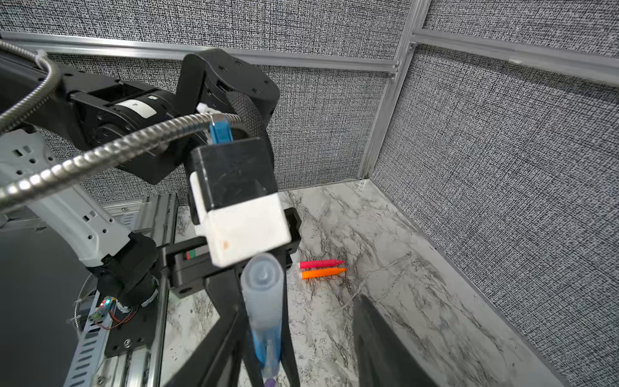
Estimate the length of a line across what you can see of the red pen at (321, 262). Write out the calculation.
Physical span ≈ 12.0 cm
Opposite edges: (299, 265), (344, 261)
Span in the image = sqrt((344 - 299)^2 + (265 - 261)^2) = 45 px
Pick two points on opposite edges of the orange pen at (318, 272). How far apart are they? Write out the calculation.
Physical span ≈ 11.7 cm
Opposite edges: (301, 275), (346, 269)
Span in the image = sqrt((346 - 301)^2 + (275 - 269)^2) = 45 px
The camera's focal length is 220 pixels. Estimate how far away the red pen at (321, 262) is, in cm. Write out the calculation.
Distance = focal length * physical span / span in the image = 220 * 12.0 / 45 = 58.7 cm
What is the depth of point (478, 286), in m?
0.576
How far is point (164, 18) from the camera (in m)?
0.473
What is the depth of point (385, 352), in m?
0.063
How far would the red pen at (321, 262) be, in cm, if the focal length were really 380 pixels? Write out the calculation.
Distance = focal length * physical span / span in the image = 380 * 12.0 / 45 = 101.3 cm
